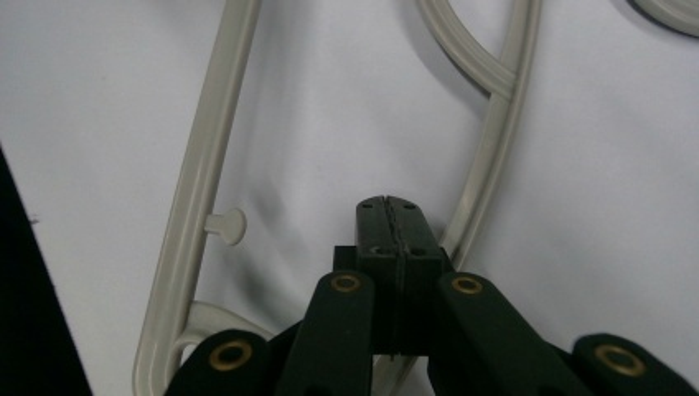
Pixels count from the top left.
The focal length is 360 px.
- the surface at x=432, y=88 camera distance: 0.126 m.
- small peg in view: Yes.
